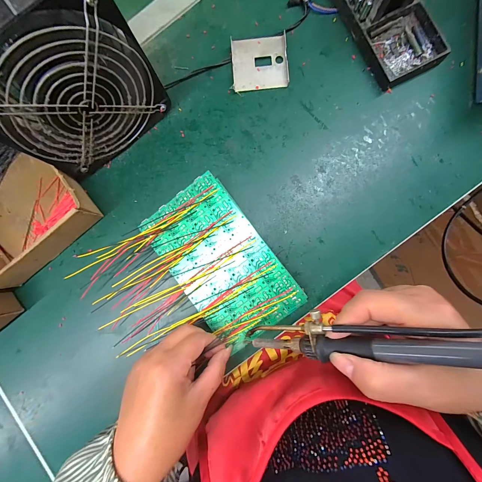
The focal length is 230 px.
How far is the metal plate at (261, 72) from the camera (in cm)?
29.6
